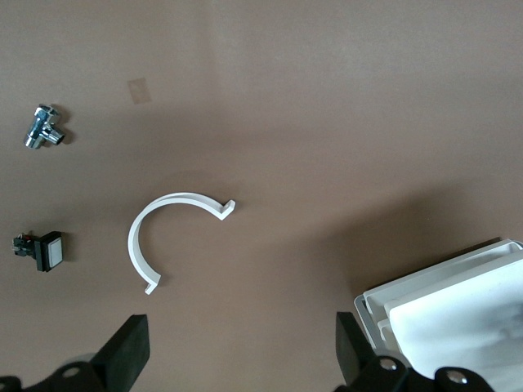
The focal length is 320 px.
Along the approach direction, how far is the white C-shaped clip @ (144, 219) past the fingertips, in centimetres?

30.2 centimetres

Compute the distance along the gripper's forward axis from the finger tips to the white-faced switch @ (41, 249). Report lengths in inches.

10.7 inches

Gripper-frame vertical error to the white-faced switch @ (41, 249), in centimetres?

Down by 3.2 centimetres

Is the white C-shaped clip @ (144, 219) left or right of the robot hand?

Left

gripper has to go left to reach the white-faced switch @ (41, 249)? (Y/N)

Y

